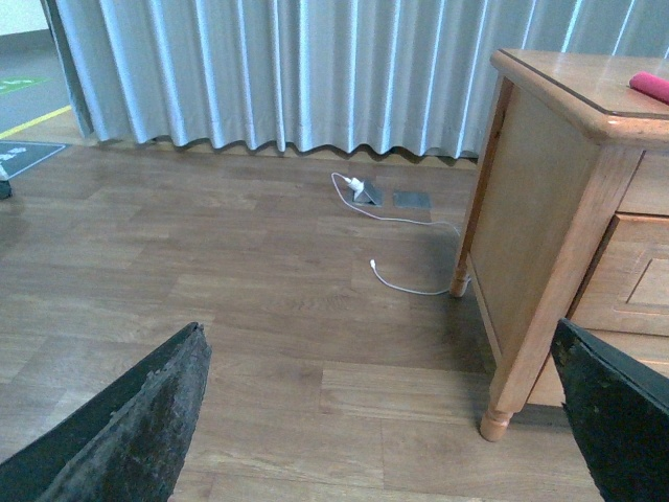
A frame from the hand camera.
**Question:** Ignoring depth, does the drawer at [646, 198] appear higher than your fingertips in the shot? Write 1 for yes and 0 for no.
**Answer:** 1

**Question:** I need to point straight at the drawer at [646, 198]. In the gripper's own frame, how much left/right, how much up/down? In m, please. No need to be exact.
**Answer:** 0.30 m right, 0.09 m down

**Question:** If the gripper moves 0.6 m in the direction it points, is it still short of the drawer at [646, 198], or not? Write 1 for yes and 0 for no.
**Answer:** 0

